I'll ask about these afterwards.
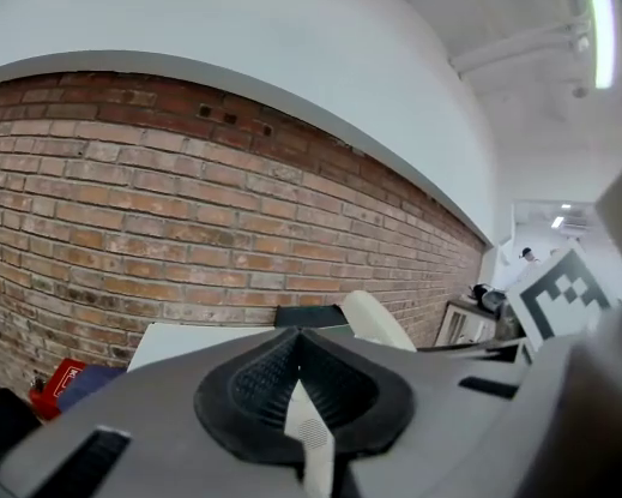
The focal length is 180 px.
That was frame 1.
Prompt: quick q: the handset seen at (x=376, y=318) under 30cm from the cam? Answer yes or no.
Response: Yes

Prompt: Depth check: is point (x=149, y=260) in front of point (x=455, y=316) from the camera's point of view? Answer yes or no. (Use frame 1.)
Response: Yes

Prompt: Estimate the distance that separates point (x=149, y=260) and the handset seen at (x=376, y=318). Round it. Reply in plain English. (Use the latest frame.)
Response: The vector from point (x=149, y=260) to the handset seen at (x=376, y=318) has a length of 55cm.

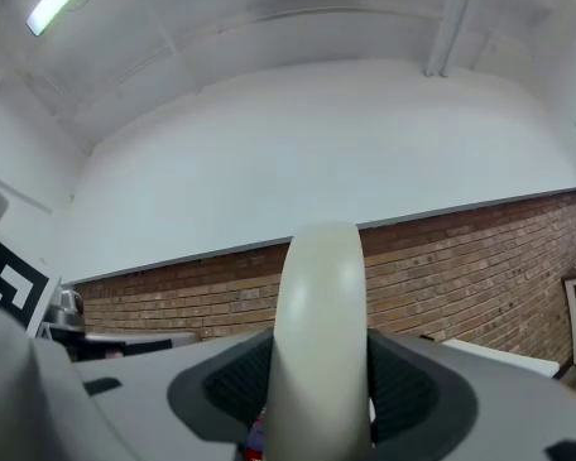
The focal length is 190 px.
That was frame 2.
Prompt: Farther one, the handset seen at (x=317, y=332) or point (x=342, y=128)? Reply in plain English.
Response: Measured from the camera, the farther of the handset seen at (x=317, y=332) and point (x=342, y=128) is point (x=342, y=128).

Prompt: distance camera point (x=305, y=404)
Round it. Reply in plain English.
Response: The photo places point (x=305, y=404) at a depth of 8cm.

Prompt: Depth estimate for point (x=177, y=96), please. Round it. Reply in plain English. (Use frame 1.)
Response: The estimated depth of point (x=177, y=96) from the camera is 34cm.

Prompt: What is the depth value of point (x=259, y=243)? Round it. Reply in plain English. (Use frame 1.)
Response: The camera sees point (x=259, y=243) at a depth of 54cm.

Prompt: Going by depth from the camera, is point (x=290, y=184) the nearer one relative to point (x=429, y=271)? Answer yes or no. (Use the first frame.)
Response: Yes

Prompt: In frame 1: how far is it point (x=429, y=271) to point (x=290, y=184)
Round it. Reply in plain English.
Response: The 3D distance between point (x=429, y=271) and point (x=290, y=184) comes to 111cm.

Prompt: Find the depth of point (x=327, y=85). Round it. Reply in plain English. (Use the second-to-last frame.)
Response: From the lens, point (x=327, y=85) is about 42cm away.

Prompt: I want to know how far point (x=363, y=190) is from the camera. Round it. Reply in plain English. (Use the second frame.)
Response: The camera depth at point (x=363, y=190) is 94cm.

